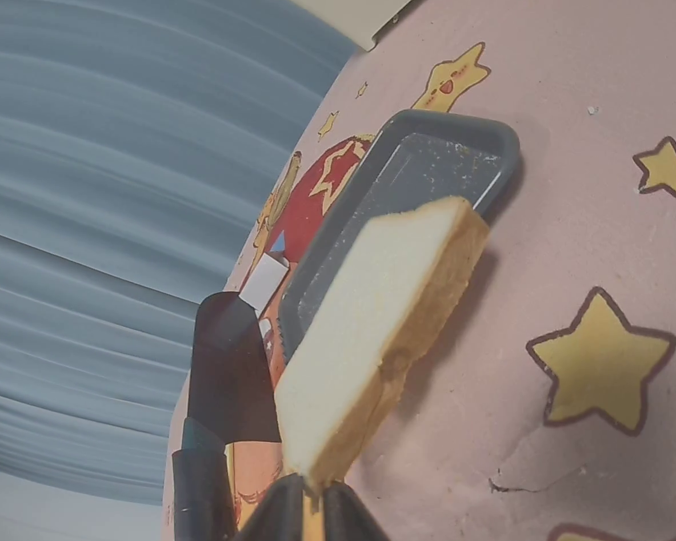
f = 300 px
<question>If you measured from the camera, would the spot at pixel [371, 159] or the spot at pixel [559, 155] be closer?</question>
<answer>the spot at pixel [559, 155]</answer>
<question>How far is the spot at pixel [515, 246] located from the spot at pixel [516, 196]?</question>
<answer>20mm</answer>
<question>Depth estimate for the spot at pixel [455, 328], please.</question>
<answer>99mm</answer>
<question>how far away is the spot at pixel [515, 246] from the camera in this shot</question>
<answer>92mm</answer>
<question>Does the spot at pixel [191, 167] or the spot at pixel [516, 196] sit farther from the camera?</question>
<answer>the spot at pixel [191, 167]</answer>
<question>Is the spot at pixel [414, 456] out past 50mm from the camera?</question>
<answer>yes</answer>
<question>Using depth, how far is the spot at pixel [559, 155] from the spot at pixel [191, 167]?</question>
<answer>944mm</answer>
